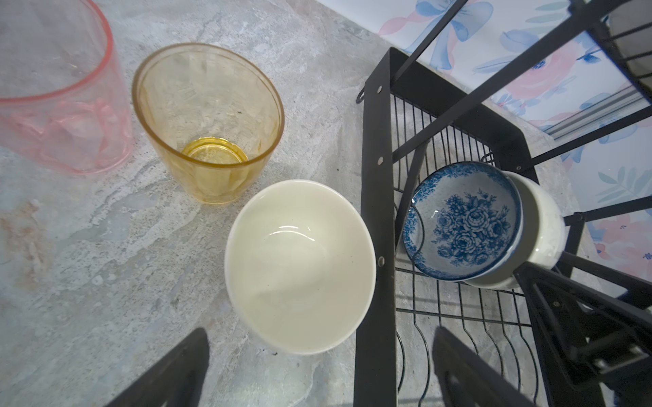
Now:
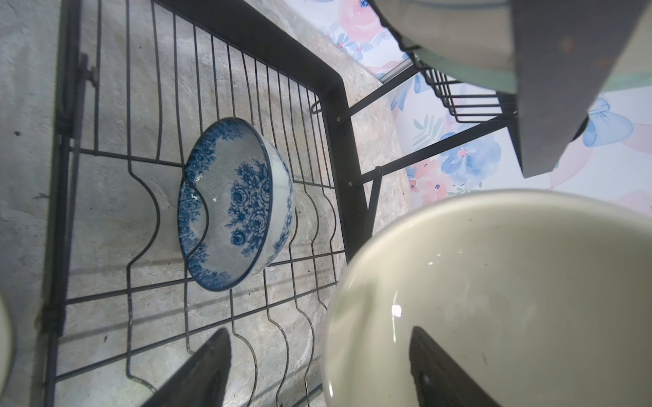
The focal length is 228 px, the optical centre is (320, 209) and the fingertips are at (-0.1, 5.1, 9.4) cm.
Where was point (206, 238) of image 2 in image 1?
[422, 247]
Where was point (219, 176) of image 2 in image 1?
[431, 204]
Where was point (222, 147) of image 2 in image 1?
[443, 183]
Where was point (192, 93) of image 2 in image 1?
[403, 148]
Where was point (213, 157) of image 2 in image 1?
[433, 190]
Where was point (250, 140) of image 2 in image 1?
[475, 177]
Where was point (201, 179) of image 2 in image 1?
[420, 204]
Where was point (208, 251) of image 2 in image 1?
[424, 256]
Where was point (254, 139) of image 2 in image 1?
[483, 177]
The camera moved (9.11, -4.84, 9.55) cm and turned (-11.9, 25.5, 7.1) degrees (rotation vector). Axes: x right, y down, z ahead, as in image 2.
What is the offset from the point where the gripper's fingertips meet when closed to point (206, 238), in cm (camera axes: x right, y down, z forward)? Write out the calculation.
In image 1: (422, 247)
Lens distortion: small
Corrected for the turn = (422, 247) rotated by (11.9, -25.5, -7.1) degrees = (315, 192)
Disparity in x = 315 - 206 = 109 px
Pixels from centre = 315 - 320 = -5 px
Depth = (focal length · move right - pixels from centre · move ahead) / disparity = (228 · 9.11 - (-5) · 9.55) / 109 = (2077.08 - (-47.75)) / 109 = 2124.83 / 109 = 19.5 cm
Right of the camera ≈ -9.8 cm
Down from the camera ≈ 2.3 cm
From the fingertips = (right, down, depth) - fingertips = (-9.8, 2.3, 19.5) - (-0.1, 5.1, 9.4) = (-9.7, -2.8, 10.1) cm
Between the fingers? no
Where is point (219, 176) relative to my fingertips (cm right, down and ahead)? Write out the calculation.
In image 1: (431, 204)
Lens distortion: small
Corrected for the turn = (431, 204) rotated by (11.9, -25.5, -7.1) degrees = (319, 151)
Disparity in x = 319 - 219 = 100 px
Pixels from centre = 319 - 320 = -1 px
Depth = (focal length · move right - pixels from centre · move ahead) / disparity = (228 · 9.11 - (-1) · 9.55) / 100 = (2077.08 - (-9.55)) / 100 = 2086.63 / 100 = 20.9 cm
Right of the camera ≈ -9.3 cm
Down from the camera ≈ -2.8 cm
From the fingertips = (right, down, depth) - fingertips = (-9.3, -2.8, 20.9) - (-0.1, 5.1, 9.4) = (-9.2, -7.9, 11.5) cm
Between the fingers? no
